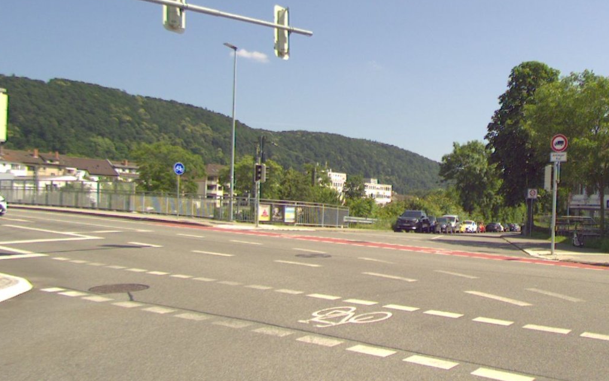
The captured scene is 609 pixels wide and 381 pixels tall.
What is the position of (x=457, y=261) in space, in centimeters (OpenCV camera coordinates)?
(400, 177, 1500)

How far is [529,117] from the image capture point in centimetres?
2748

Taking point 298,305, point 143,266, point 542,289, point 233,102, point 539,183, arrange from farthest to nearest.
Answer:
point 539,183
point 233,102
point 143,266
point 542,289
point 298,305

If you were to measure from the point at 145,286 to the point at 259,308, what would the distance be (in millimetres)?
2910

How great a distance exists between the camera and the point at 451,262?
14.5 meters

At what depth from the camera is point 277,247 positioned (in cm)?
1726

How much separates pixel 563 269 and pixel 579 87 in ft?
50.1

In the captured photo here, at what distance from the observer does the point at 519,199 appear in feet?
134

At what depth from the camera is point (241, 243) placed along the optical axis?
60.8 ft

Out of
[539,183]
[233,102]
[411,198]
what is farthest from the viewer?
[411,198]

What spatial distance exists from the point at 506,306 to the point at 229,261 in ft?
24.1

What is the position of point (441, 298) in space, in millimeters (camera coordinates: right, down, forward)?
(2086, 1574, 8806)

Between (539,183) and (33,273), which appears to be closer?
(33,273)

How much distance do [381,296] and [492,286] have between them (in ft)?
7.66

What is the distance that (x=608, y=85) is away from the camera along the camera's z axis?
22841 millimetres

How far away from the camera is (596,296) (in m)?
9.03

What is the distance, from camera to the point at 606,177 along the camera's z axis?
25.4 m

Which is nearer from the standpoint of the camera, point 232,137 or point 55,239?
point 55,239

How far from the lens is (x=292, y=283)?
405 inches

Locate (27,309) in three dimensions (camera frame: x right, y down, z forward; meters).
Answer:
(-3.50, 1.47, 8.12)

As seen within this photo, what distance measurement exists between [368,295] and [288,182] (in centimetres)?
3350

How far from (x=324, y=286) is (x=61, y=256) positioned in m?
7.52

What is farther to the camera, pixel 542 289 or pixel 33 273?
pixel 33 273
